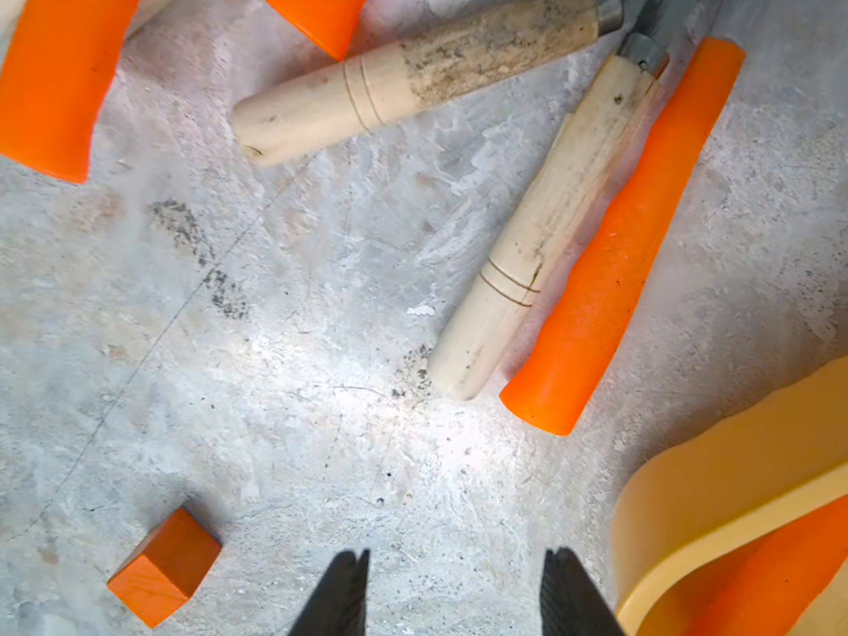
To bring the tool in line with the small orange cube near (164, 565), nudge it left.
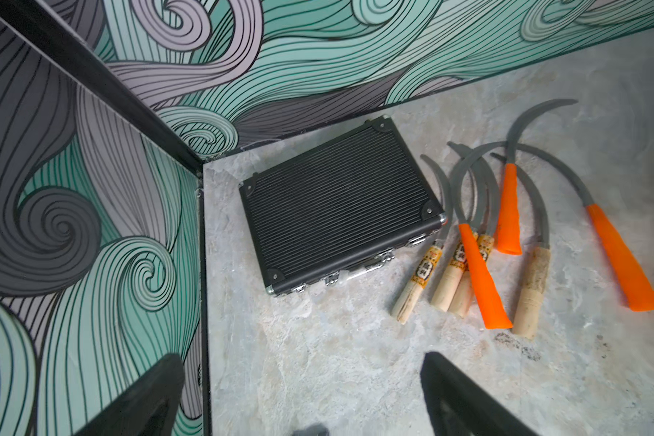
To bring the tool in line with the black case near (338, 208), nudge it right.
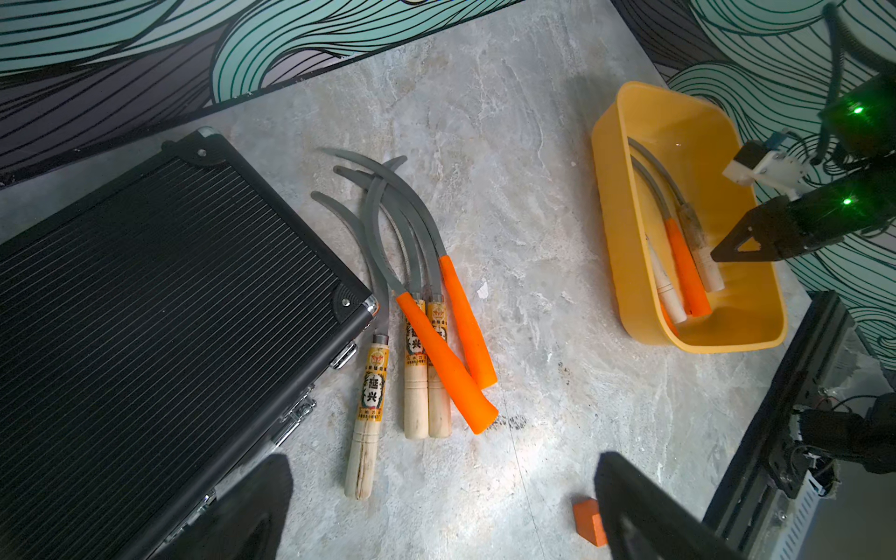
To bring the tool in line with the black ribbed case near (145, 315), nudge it left.
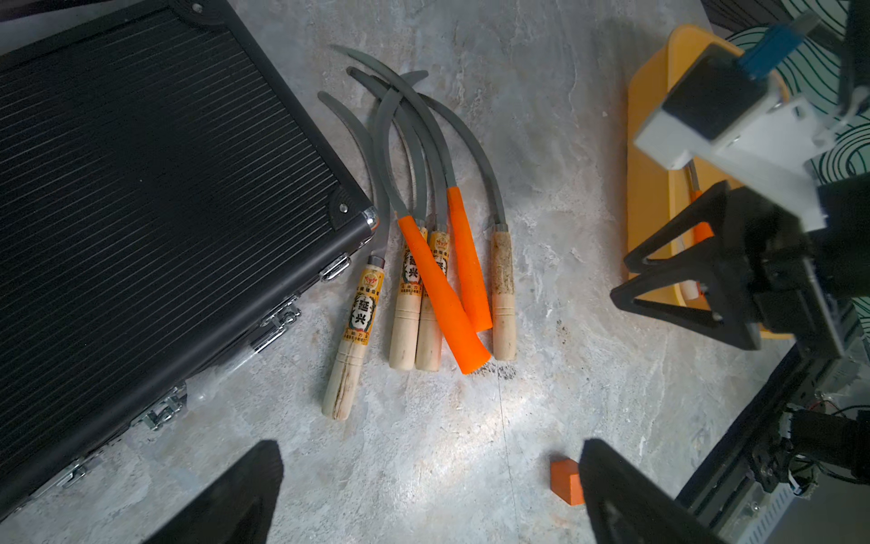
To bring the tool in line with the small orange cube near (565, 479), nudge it right.
